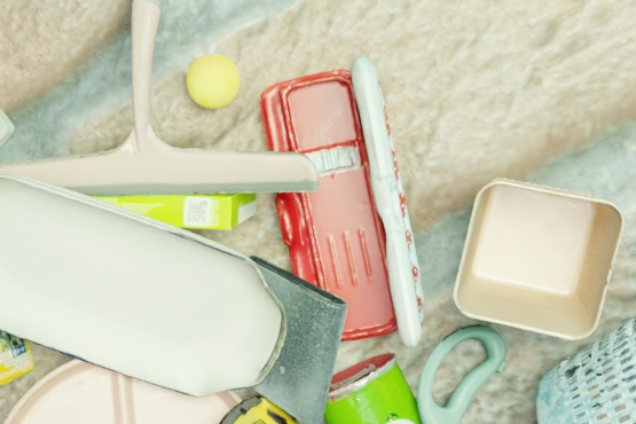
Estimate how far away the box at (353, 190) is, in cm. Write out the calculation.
Opposite edges: (313, 74), (370, 337)
Actual span: about 19.2 cm
Apparent span = sqrt((370 - 313)^2 + (337 - 74)^2) = 269 px
Focal length: about 1050 px
Depth = focal length * actual span / apparent span = 1050 * 19.2 / 269 = 74.9 cm
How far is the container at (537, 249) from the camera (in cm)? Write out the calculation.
Opposite edges: (464, 244), (610, 278)
Actual span: about 10.1 cm
Apparent span = sqrt((610 - 464)^2 + (278 - 244)^2) = 150 px
Depth = focal length * actual span / apparent span = 1050 * 10.1 / 150 = 70.7 cm
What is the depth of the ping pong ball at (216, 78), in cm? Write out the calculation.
Opposite edges: (185, 81), (240, 81)
Actual span: about 4.2 cm
Apparent span = 240 - 185 = 55 px
Depth = focal length * actual span / apparent span = 1050 * 4.2 / 55 = 80.2 cm
